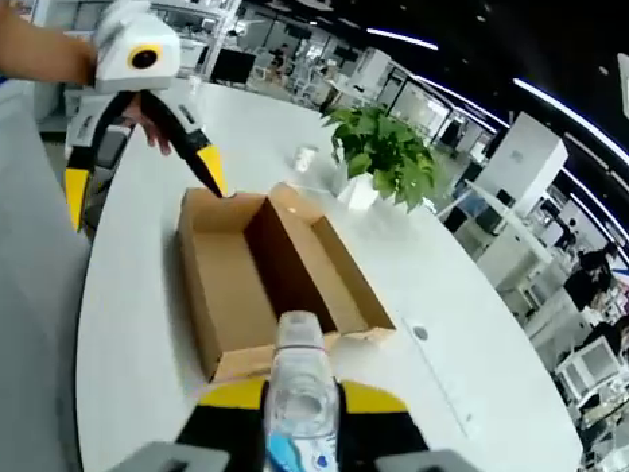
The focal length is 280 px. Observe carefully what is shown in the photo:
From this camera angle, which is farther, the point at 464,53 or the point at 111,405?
the point at 464,53

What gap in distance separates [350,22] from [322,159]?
635.1 centimetres

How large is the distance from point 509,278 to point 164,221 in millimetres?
3378

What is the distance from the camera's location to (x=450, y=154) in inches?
221.95

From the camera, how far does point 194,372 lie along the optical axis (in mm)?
298

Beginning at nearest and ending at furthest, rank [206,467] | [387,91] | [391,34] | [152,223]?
[206,467], [152,223], [391,34], [387,91]

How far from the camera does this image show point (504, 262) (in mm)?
2656

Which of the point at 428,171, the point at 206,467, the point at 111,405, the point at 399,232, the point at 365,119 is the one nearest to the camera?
the point at 206,467

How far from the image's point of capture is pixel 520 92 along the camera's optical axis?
362.8cm

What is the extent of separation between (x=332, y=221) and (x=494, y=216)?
4.428 metres

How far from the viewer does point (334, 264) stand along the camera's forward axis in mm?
560

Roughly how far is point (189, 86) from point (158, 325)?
1.280m

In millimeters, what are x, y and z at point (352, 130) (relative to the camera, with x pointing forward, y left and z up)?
(717, -102, 282)

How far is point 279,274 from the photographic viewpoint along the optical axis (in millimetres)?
449

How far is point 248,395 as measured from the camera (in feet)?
0.294

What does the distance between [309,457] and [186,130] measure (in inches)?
14.24

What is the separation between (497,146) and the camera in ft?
16.018

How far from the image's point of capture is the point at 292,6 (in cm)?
501.4

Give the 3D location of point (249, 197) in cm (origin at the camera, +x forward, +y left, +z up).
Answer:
(49.0, 11.4, 6.8)

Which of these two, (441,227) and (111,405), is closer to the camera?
(111,405)

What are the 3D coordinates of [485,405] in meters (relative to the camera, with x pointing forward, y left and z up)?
(0.448, -0.374, -0.357)

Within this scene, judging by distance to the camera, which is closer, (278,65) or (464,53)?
(464,53)

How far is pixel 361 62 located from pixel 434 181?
6418 millimetres
